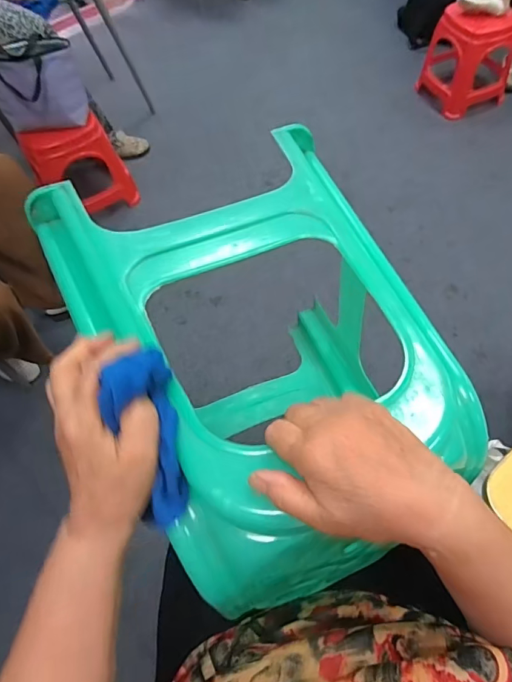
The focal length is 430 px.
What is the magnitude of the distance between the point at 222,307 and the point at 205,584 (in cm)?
113.3

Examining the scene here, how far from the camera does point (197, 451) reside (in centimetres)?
31.3

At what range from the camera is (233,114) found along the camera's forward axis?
194.6 centimetres

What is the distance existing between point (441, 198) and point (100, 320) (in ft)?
4.737

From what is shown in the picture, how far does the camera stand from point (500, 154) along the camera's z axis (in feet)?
5.395

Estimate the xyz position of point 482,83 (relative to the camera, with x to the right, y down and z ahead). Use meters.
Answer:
(0.905, -0.993, 1.756)

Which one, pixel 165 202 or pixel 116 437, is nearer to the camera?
pixel 116 437

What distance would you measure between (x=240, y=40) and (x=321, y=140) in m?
0.809

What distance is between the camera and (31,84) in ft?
4.322

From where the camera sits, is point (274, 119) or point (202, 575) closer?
point (202, 575)

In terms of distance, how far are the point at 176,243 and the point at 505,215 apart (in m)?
1.430

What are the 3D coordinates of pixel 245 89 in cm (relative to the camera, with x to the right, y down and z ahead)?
(-2.8, -106.4, 202.2)

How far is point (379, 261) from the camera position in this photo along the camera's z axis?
444 millimetres

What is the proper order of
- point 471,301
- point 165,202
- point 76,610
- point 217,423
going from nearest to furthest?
point 76,610 < point 217,423 < point 471,301 < point 165,202

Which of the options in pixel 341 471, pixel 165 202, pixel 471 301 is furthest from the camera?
pixel 165 202

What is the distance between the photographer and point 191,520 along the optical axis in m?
0.324

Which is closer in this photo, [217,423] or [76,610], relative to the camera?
[76,610]

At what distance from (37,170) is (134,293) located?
131.5 centimetres

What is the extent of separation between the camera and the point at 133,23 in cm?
223.9

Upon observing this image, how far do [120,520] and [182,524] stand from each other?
0.049 m

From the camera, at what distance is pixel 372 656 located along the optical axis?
270mm

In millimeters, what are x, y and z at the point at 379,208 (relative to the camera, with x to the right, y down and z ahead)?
(445, -450, 1543)

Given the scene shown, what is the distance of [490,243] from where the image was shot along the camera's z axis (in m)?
1.424
